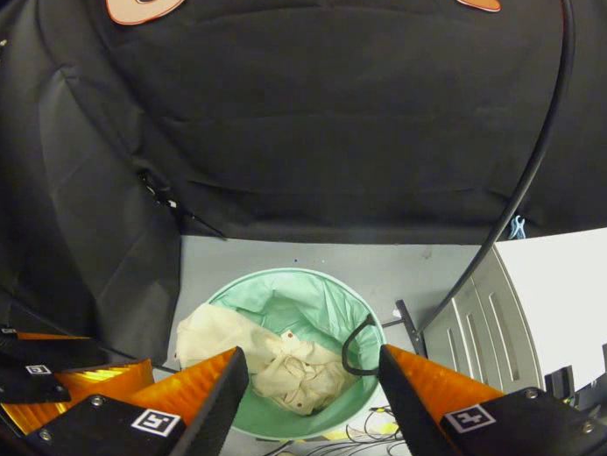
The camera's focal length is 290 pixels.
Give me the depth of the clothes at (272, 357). About 72.3 cm
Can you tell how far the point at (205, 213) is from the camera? About 127.7 cm
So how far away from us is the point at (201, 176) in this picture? About 107.3 cm
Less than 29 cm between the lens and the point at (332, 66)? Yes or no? No
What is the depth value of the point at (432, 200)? About 108.4 cm
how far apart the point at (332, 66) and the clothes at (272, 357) About 95.6 cm
